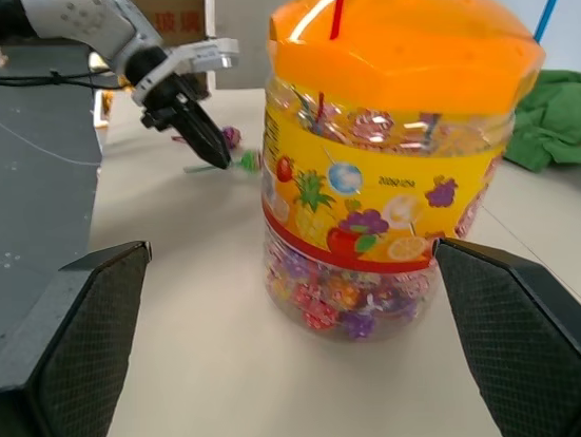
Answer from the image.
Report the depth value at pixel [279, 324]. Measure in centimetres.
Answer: 30.8 centimetres.
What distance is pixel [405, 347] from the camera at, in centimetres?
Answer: 29.5 centimetres.
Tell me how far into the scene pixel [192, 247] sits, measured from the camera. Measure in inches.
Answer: 14.6 inches.
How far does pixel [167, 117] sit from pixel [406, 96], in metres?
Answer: 0.280 metres.
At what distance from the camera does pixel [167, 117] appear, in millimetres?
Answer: 405 millimetres.
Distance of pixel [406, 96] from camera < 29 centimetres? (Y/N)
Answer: Y.
